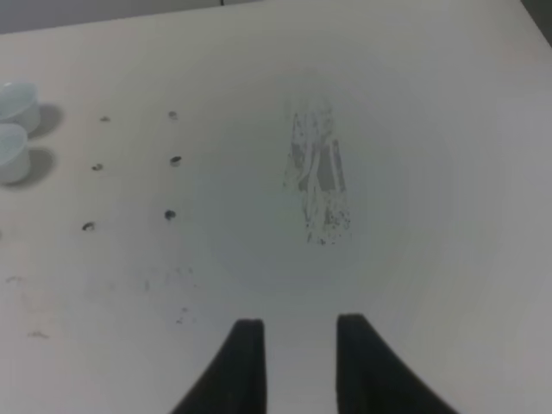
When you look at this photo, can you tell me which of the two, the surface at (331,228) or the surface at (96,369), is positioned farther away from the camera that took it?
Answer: The surface at (331,228)
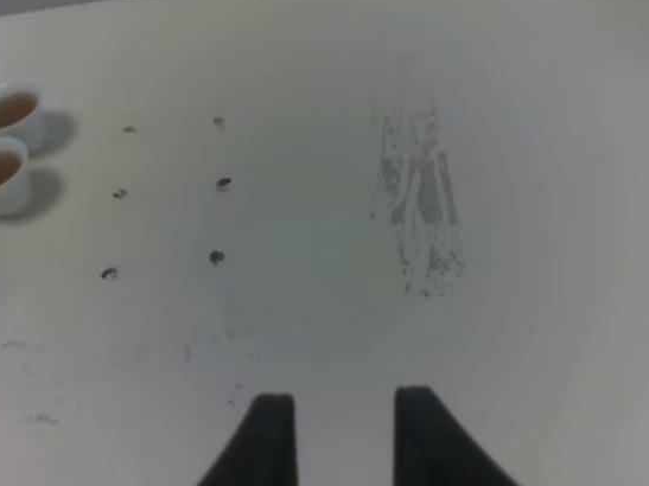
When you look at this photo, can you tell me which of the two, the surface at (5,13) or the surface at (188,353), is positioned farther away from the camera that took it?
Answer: The surface at (5,13)
